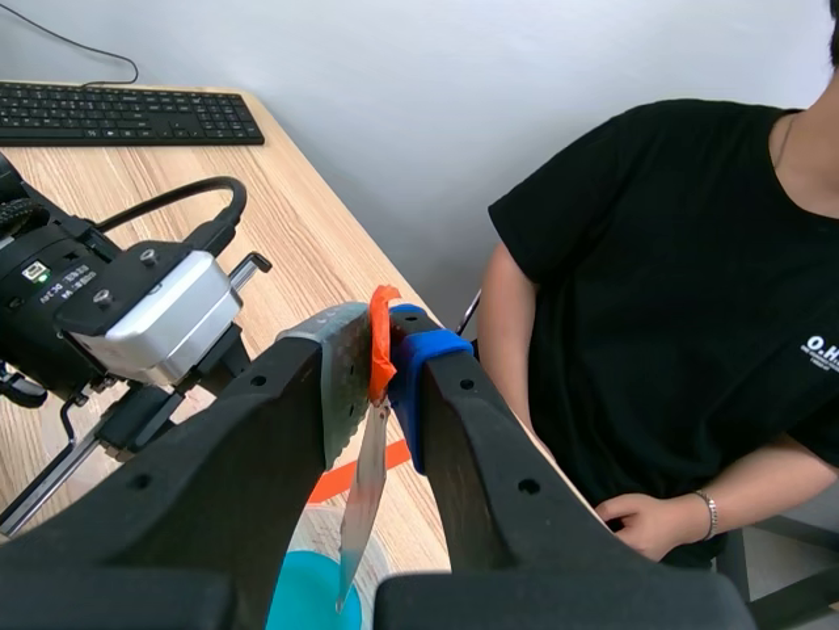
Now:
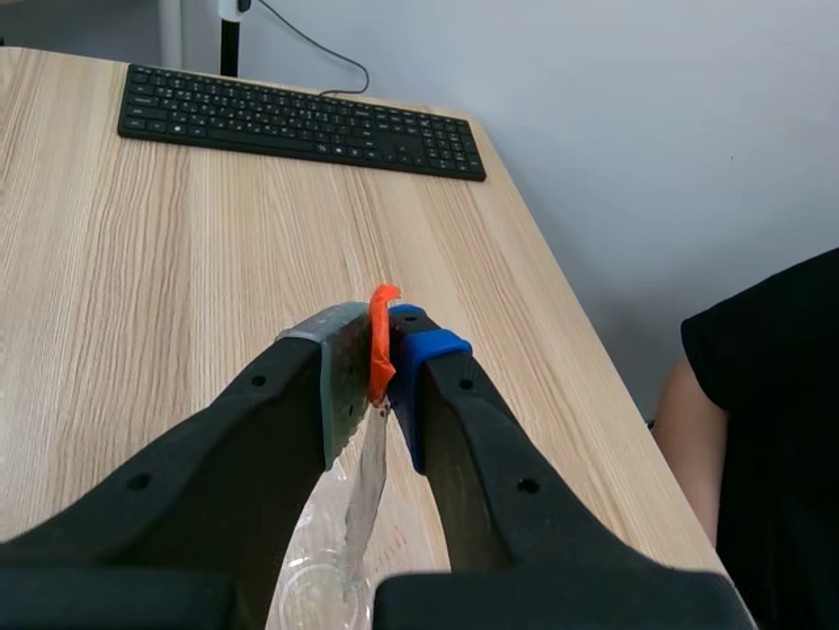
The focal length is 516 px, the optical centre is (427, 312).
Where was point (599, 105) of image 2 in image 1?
[353, 63]
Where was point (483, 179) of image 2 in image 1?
[262, 142]
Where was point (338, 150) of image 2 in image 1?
[110, 133]
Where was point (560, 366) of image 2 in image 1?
[349, 278]
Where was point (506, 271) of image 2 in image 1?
[293, 213]
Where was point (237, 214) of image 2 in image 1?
hidden
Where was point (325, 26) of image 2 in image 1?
[77, 22]
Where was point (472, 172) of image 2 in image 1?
[250, 137]
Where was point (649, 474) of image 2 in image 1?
hidden
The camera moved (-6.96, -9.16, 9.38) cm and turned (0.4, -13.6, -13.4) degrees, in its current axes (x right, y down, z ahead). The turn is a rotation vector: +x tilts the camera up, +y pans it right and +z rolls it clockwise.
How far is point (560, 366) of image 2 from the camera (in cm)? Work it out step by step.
Match in image 1: (349, 278)
Lens distortion: small
With the camera's turn undone = (349, 278) rotated by (-0.4, 13.6, 13.4) degrees = (481, 279)
Parallax in y = 279 - 366 = -87 px
Pixels from centre = 279 - 312 = -33 px
Depth = (focal length * move down - pixels from centre * move ahead) / parallax = (516 * (-9.16) - (-33) * 9.38) / (-87) = (-4726.56 - (-309.54)) / (-87) = -4417.02 / (-87) = 50.8 cm
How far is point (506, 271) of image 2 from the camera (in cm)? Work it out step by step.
Match in image 1: (293, 213)
Lens distortion: small
With the camera's turn undone = (293, 213) rotated by (-0.4, 13.6, 13.4) degrees = (443, 206)
Parallax in y = 206 - 271 = -65 px
Pixels from centre = 206 - 312 = -106 px
Depth = (focal length * move down - pixels from centre * move ahead) / parallax = (516 * (-9.16) - (-106) * 9.38) / (-65) = (-4726.56 - (-994.28)) / (-65) = -3732.28 / (-65) = 57.4 cm
